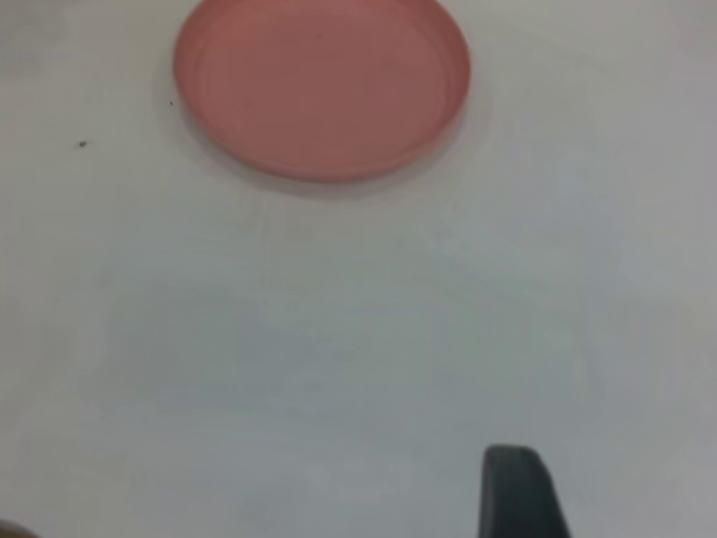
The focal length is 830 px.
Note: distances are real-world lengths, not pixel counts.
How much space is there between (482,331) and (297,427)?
12.4cm

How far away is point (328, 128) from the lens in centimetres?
56.7

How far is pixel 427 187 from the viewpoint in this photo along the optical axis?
55.2 centimetres

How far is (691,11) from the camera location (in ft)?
2.15

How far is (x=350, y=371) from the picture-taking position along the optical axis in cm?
47.4

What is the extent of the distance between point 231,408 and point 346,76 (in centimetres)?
26.1

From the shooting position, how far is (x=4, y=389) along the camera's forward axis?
45.9 cm

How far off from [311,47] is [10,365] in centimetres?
30.4

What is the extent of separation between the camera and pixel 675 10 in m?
0.66

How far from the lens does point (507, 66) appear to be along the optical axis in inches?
24.27

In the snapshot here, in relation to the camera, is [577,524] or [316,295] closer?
[577,524]

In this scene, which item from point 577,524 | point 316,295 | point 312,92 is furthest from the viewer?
point 312,92

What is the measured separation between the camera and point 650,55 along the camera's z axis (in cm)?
62.8

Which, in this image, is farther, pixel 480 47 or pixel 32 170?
pixel 480 47

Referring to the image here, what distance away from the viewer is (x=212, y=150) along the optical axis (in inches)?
22.06

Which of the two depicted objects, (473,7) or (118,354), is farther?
(473,7)

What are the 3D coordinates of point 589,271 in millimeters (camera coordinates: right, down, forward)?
(142, 1, 520)

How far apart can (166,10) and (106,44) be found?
0.06 m

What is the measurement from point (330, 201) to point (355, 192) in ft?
0.06

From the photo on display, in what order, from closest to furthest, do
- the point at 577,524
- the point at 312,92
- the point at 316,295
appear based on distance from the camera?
the point at 577,524 → the point at 316,295 → the point at 312,92

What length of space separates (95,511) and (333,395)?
138 mm

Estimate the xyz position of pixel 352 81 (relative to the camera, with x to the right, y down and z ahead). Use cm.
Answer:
(-0.4, -13.2, 59.3)

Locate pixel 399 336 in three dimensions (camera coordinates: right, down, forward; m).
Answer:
(0.024, 0.040, 0.488)
